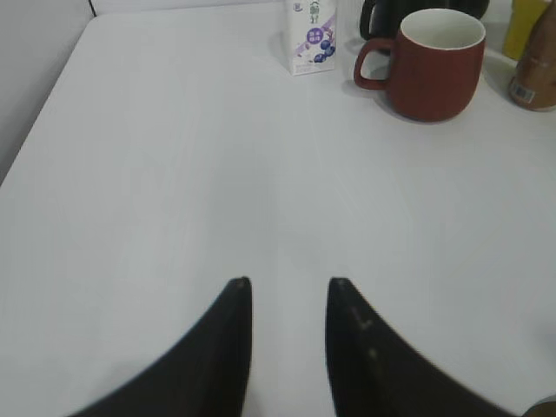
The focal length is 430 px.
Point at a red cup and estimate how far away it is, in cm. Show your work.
Position in the image: (446, 90)
Edges: (363, 47), (479, 75)
Size in pixels = √((479 - 363)² + (75 - 47)²) = 119 px
True size ≈ 11.4 cm
Depth = focal length × true size / size in pixels = 430 × 11.4 / 119 = 41.2 cm
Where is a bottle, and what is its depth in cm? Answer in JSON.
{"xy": [533, 82], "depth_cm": 42.6}
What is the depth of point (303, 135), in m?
0.438
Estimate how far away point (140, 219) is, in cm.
37.5
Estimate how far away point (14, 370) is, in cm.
29.2
